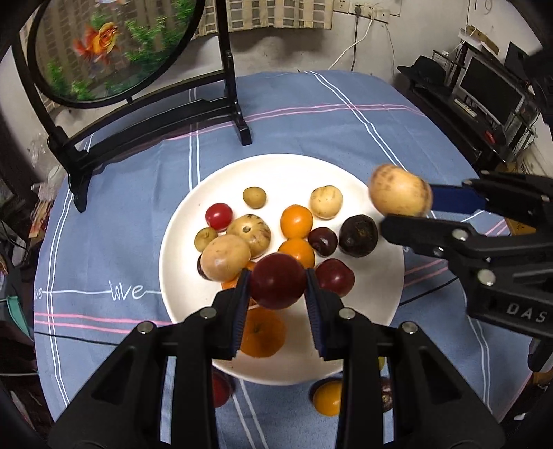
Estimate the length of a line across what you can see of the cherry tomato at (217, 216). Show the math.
Real size ≈ 3.0 cm
Edge pixels: (211, 227), (226, 204)
Apparent size = √((226 - 211)² + (227 - 204)²) = 27 px
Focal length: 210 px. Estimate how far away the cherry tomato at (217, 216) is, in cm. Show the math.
Depth = focal length × real size / apparent size = 210 × 3.0 / 27 = 23.3 cm
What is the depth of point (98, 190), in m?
0.29
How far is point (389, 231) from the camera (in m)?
0.10
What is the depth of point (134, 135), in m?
0.30
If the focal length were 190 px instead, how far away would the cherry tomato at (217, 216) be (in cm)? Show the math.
Depth = focal length × real size / apparent size = 190 × 3.0 / 27 = 21.1 cm
